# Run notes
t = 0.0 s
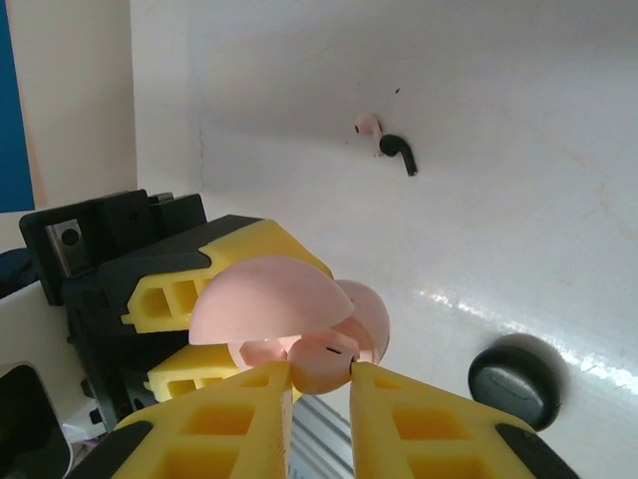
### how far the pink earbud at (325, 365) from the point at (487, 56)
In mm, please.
203 mm

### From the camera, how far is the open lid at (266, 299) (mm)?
90 mm

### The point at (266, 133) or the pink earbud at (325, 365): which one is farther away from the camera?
the point at (266, 133)

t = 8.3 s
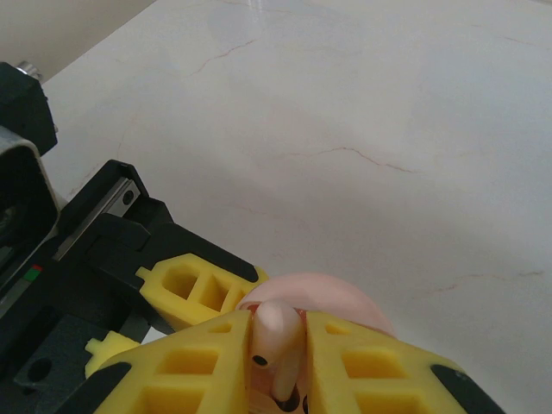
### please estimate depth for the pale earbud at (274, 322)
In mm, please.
81 mm

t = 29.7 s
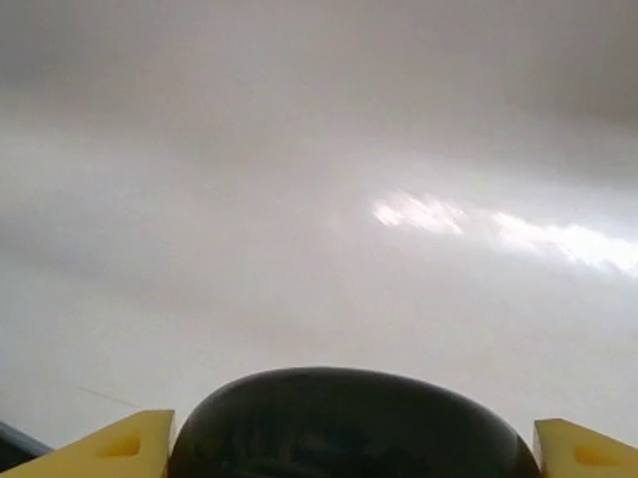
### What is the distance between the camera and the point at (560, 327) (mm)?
158 mm

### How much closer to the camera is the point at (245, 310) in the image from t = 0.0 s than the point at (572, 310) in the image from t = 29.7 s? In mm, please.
62 mm

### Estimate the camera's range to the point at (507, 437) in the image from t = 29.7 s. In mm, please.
79 mm

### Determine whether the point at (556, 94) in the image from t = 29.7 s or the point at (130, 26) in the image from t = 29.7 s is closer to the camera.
the point at (556, 94) in the image from t = 29.7 s

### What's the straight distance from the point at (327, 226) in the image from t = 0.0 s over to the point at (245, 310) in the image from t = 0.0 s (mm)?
236 mm

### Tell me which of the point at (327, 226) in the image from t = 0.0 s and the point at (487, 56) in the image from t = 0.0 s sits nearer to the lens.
the point at (487, 56) in the image from t = 0.0 s

